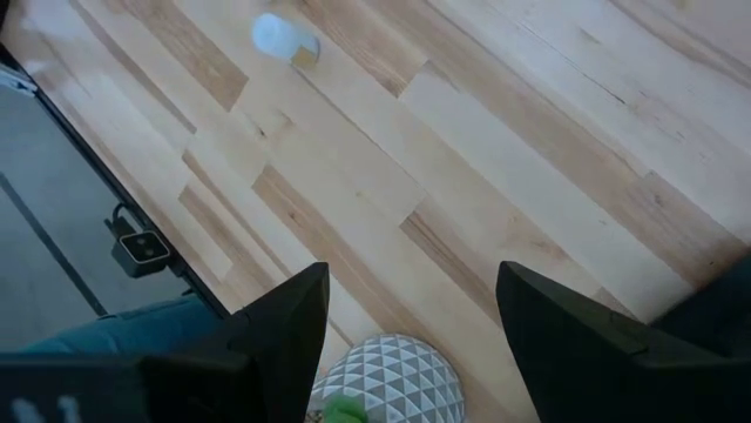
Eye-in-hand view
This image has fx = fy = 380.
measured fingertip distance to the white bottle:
28.8 centimetres.
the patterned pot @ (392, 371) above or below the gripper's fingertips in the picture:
Below.
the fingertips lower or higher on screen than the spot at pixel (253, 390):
Higher.
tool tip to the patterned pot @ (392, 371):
22.1 centimetres.
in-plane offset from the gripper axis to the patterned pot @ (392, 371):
0.1 centimetres to the left and 16.8 centimetres down.
